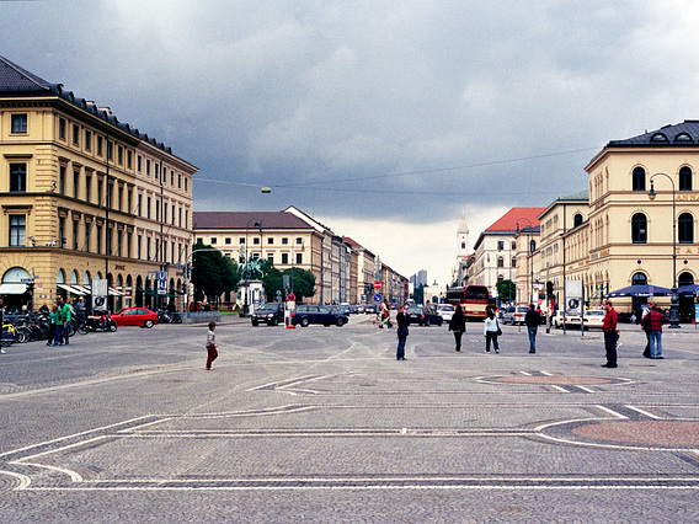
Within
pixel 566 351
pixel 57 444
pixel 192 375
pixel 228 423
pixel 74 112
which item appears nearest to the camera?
pixel 57 444

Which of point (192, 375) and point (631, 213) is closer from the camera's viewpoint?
point (192, 375)

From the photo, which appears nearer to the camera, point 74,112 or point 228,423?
point 228,423

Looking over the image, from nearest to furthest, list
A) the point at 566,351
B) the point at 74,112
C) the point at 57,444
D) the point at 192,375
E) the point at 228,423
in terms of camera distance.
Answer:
the point at 57,444 → the point at 228,423 → the point at 192,375 → the point at 566,351 → the point at 74,112

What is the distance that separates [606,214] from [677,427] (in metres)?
70.7

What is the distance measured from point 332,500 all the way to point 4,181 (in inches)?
2440

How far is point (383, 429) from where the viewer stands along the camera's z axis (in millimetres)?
11037

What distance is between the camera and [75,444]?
9.85 m

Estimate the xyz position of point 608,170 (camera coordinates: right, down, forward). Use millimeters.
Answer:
(23136, -8187, 77245)

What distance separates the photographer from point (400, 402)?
561 inches

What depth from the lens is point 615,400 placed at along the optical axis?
14.7 meters

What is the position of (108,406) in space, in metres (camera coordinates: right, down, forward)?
(-3.83, 2.30, 13.81)

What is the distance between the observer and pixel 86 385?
695 inches

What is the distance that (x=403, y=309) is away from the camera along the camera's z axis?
28.0 meters

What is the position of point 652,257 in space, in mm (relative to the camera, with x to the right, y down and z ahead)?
(26874, -380, 76598)

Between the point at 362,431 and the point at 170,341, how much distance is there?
2910 centimetres

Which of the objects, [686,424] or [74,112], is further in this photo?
[74,112]

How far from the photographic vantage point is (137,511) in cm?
652

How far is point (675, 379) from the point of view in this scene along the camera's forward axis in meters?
19.3

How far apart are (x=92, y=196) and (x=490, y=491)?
68915 millimetres

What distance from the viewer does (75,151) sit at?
6775cm

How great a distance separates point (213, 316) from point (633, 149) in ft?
132

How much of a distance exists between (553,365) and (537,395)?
864 cm
